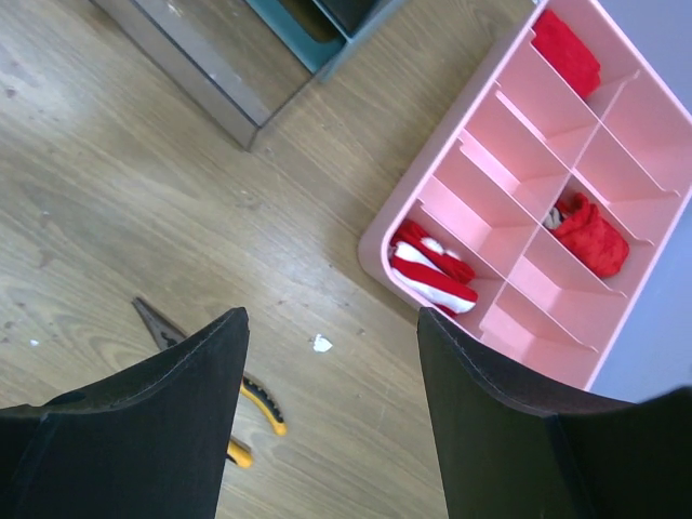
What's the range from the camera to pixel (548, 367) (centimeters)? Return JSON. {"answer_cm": 40.7}
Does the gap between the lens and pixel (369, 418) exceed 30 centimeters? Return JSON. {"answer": true}
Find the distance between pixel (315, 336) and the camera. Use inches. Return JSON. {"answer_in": 14.8}
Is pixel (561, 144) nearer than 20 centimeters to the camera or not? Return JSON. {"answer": false}
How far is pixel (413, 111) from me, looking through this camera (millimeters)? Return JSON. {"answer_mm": 401}
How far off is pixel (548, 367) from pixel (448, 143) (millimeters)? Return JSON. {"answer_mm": 241}
